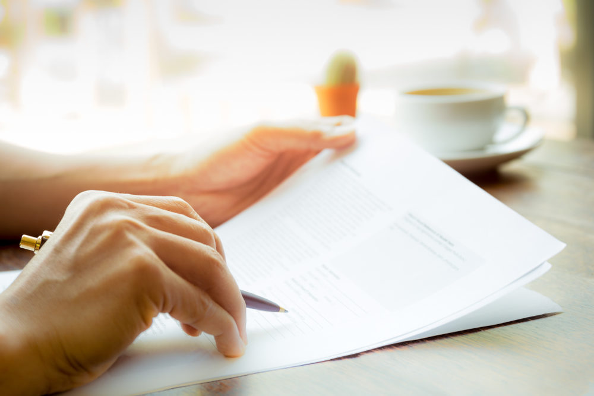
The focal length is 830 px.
<question>Please tell me the depth of the ballpoint pen near 246,295 as seen from the camera.
1. 46.1 centimetres 2. 101.2 centimetres</question>
<answer>1</answer>
<question>Compare the white coffee cup near 457,116 with the ballpoint pen near 246,295 and say which is bigger.
1. the ballpoint pen 2. the white coffee cup</question>
<answer>1</answer>
<question>In this picture, how far from the camera is the terracotta pot near 337,100?
1. 42.9 centimetres 2. 75.6 centimetres</question>
<answer>2</answer>
